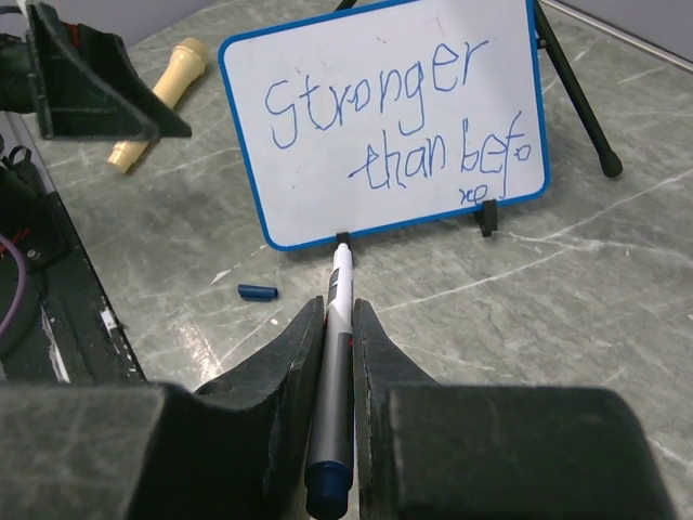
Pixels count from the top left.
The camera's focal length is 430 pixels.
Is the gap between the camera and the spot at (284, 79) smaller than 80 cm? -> yep
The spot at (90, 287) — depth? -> approximately 48.3 cm
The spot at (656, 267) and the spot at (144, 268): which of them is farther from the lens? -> the spot at (144, 268)
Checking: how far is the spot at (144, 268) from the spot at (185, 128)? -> approximately 16.6 cm
